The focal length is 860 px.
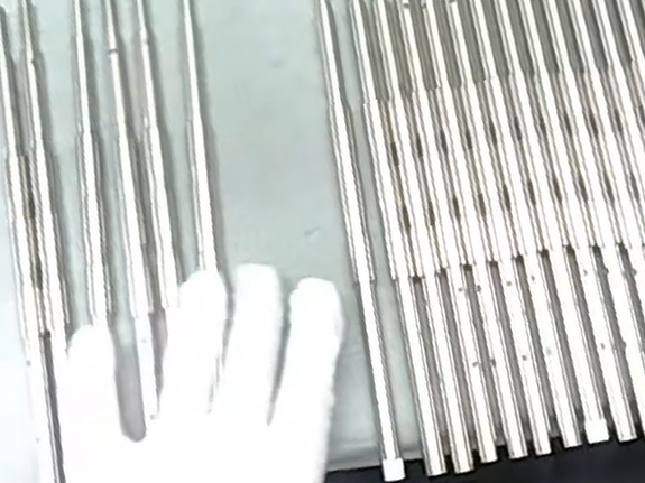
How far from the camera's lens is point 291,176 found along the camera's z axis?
0.35m

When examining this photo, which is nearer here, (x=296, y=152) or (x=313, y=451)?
(x=313, y=451)

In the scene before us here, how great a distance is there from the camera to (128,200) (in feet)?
1.14

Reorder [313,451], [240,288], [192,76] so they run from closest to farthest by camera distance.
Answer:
[313,451]
[240,288]
[192,76]

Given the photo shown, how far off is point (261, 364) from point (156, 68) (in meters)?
0.14

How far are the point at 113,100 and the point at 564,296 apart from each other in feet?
0.65

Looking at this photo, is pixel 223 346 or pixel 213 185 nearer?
pixel 223 346

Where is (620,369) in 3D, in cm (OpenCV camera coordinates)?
(11.0, 4.7, 31.2)

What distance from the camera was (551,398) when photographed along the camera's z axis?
1.027 feet

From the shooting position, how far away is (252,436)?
0.977 feet

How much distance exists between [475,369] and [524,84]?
0.12m

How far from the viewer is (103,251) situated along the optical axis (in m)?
0.34

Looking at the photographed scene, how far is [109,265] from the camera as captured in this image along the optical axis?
13.48 inches

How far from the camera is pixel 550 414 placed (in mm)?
312

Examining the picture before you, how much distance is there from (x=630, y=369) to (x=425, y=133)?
11.9 cm

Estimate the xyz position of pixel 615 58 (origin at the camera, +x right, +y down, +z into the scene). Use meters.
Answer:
(0.119, -0.074, 0.341)

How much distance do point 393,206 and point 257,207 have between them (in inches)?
2.12

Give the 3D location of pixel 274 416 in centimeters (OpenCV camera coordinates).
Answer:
(-1.6, 6.0, 29.9)

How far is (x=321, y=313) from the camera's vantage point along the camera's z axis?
313 mm

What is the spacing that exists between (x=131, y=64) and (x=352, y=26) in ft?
0.30

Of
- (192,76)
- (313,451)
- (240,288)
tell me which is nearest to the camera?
(313,451)

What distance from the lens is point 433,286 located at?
1.072 feet
